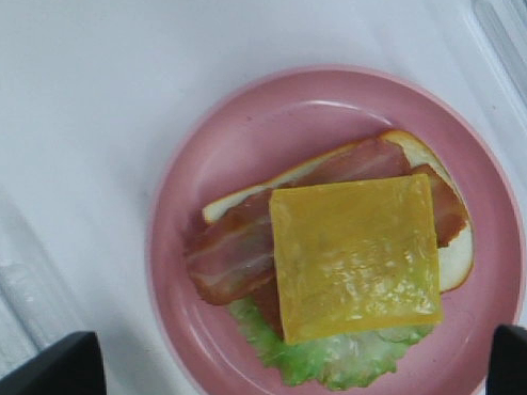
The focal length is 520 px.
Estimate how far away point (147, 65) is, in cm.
30.7
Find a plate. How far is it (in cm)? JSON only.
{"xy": [287, 117], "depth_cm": 30.6}
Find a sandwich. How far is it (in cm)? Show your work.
Position in the image: (332, 258)
Endpoints: (234, 317), (469, 215)
Size in pixels = √((469 - 234)² + (317 - 215)²) = 256 px
True size ≈ 14.1 cm
Distance from the camera = focal length · true size / size in pixels = 520 · 14.1 / 256 = 28.6 cm
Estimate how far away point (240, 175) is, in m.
0.305
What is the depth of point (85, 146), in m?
0.303
